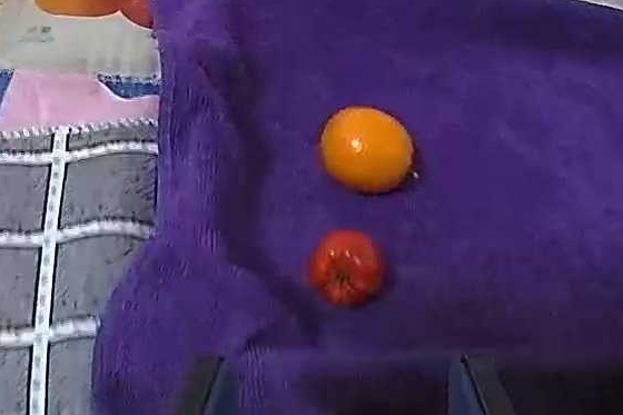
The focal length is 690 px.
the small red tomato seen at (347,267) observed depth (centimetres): 21.7
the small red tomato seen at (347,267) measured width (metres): 0.025
